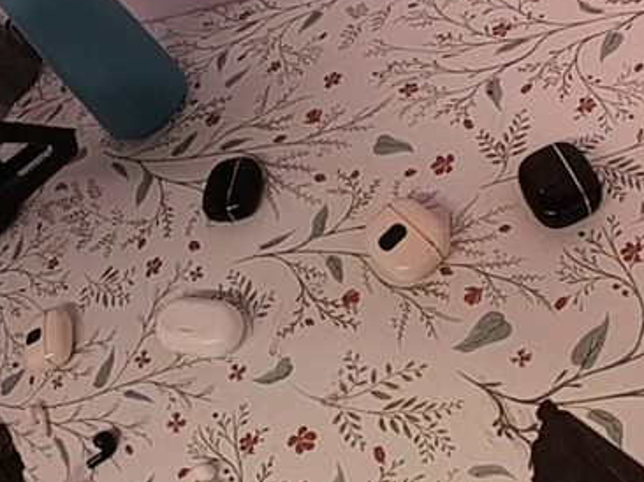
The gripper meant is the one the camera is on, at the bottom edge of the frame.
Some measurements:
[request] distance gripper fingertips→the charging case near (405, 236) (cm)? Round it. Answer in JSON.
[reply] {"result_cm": 27}
